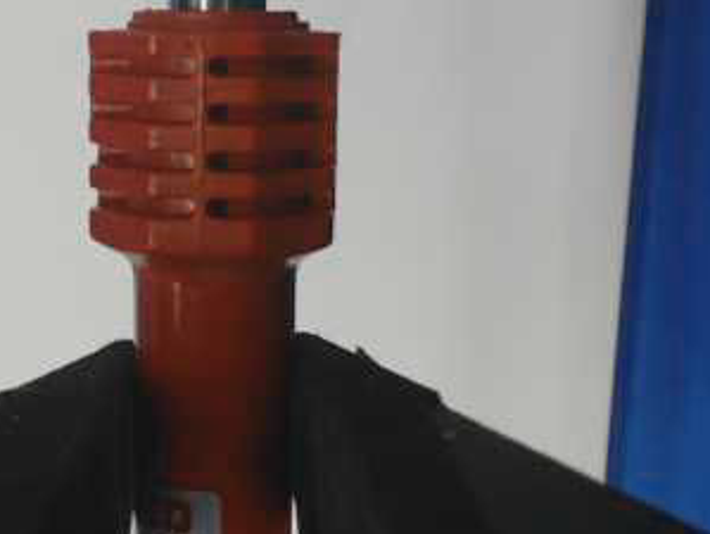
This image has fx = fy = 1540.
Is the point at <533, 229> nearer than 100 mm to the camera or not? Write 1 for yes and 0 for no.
0

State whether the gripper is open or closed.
Closed around an object

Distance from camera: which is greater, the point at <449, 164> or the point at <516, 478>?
the point at <449, 164>

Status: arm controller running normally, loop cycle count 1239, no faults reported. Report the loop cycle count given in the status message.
1239 cycles

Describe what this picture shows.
Two black gripper fingers hold a red-orange plastic object with a slotted, ribbed head, against a pale background with a blue strip on the right.

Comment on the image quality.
The image is somewhat soft and low in resolution, with the black areas looking quite dark.

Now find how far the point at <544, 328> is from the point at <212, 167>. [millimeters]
about 218 mm

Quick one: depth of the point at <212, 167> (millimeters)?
about 145 mm

